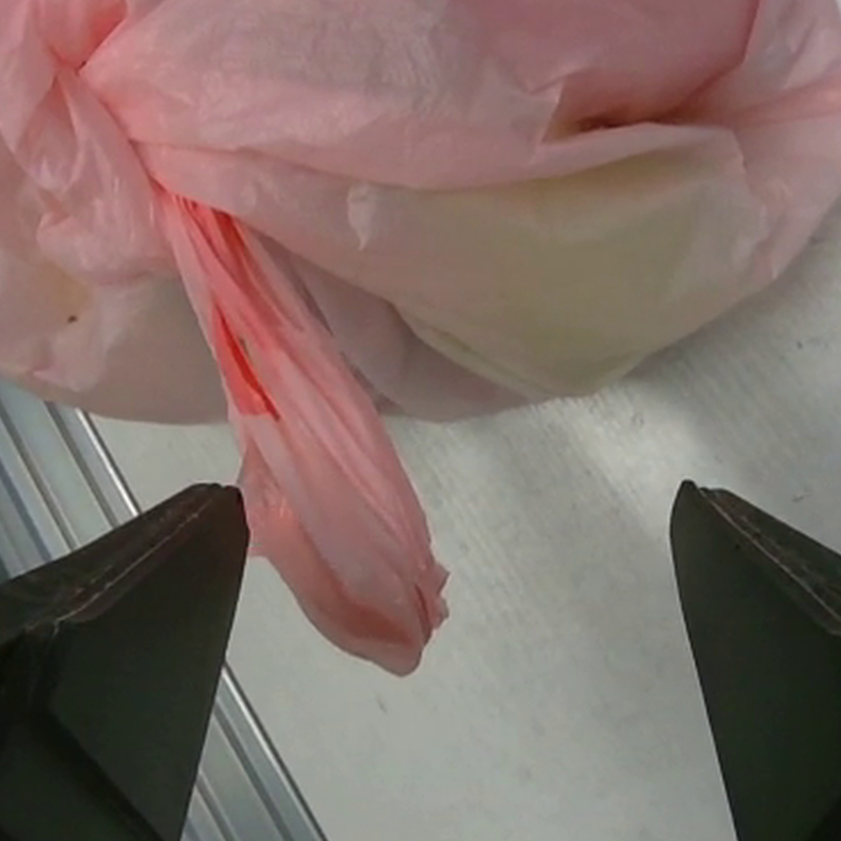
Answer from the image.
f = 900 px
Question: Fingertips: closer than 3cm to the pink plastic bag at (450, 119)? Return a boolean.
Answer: False

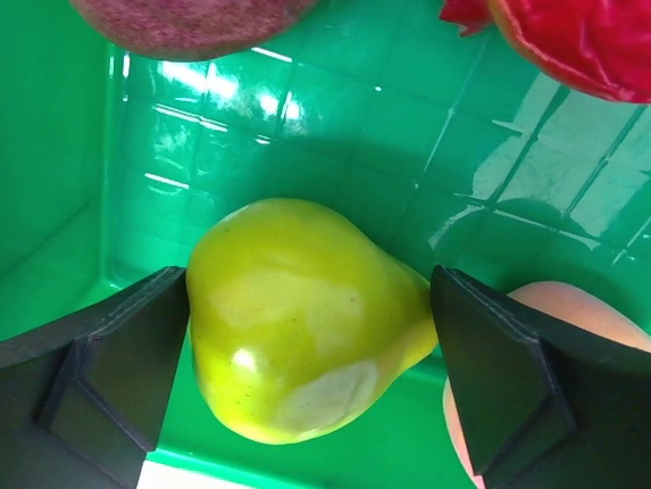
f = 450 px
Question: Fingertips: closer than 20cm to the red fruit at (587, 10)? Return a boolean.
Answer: True

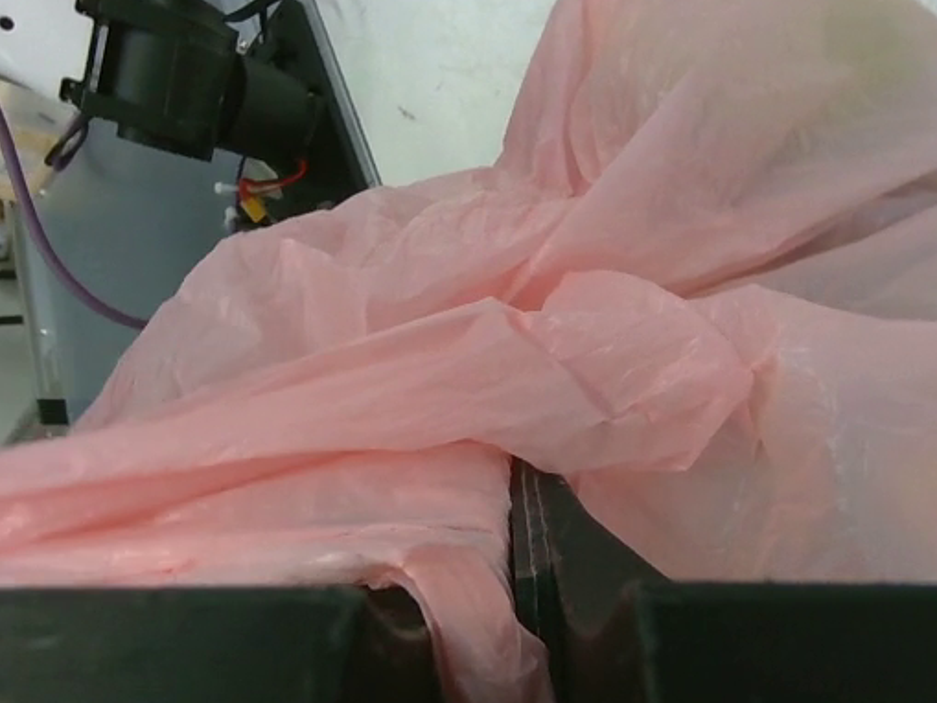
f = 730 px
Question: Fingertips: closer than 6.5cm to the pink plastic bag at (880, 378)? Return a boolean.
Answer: False

